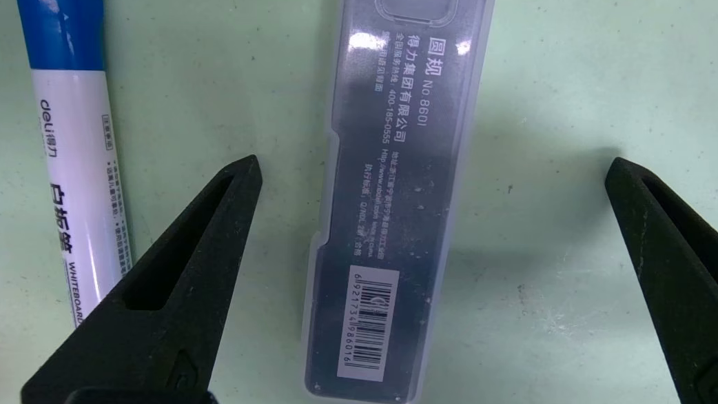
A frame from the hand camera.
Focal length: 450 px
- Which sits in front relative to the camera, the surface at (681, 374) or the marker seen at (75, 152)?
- the surface at (681, 374)
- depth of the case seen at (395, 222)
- 11.1 cm
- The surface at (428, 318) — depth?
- 11.6 cm
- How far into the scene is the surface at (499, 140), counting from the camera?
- 11.6 cm
